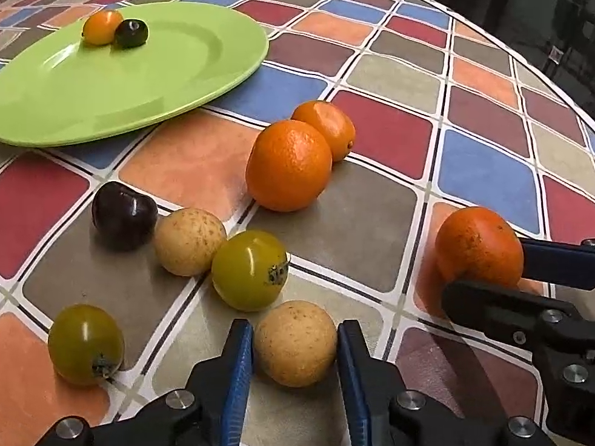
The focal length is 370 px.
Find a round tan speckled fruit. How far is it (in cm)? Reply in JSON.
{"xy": [294, 344], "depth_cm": 10.5}
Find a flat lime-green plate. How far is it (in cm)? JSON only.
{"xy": [189, 79], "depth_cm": 22.3}
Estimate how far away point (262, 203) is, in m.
0.154
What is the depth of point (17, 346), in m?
0.114
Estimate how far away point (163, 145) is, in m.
0.189
